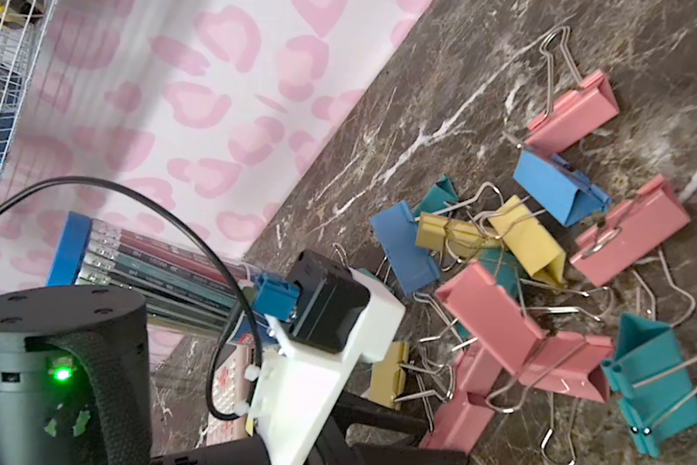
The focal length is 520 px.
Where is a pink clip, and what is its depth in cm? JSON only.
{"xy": [649, 216], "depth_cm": 23.0}
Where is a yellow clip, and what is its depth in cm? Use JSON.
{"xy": [514, 223], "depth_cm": 28.1}
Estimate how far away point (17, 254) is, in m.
0.682
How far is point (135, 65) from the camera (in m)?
0.514
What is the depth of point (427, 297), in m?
0.362
